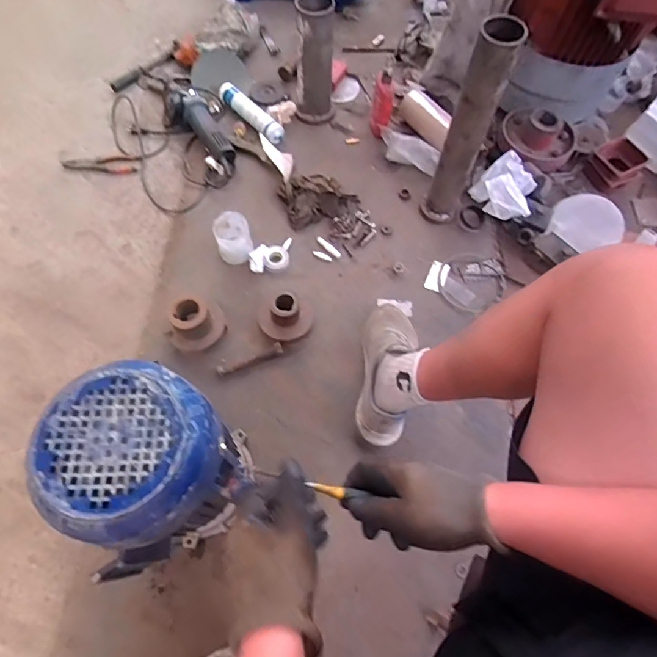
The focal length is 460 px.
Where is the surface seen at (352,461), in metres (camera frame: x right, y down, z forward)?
(0.046, 0.262, 0.901)

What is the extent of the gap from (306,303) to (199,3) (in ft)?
4.37

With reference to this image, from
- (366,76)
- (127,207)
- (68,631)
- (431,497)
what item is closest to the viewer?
(431,497)

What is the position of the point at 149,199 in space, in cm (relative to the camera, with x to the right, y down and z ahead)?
(-46.4, -33.3, 118.1)

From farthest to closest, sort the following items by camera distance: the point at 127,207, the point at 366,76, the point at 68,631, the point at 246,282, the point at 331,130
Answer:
1. the point at 366,76
2. the point at 331,130
3. the point at 127,207
4. the point at 246,282
5. the point at 68,631

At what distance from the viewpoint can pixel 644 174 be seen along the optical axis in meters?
1.32

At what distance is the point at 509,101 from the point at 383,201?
1.744 ft

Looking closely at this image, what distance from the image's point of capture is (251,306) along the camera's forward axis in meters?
1.03

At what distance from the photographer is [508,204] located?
1.12 meters

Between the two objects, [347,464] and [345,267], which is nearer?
[347,464]

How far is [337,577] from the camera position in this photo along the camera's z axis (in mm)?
822

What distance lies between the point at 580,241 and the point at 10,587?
141.1cm

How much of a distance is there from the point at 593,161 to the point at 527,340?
1.01m

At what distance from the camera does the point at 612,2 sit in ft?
3.28

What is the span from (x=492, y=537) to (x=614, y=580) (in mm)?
97

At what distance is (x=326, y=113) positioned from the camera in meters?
1.32

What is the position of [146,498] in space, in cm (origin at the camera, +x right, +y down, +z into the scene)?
(-17.3, 16.2, 43.5)

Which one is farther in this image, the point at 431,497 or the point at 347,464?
the point at 347,464

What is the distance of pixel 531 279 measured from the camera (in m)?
1.10

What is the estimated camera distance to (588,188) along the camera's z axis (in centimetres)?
129.5

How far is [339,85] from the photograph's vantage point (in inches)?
55.52

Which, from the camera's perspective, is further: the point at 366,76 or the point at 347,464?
the point at 366,76

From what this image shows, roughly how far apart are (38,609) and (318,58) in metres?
1.33
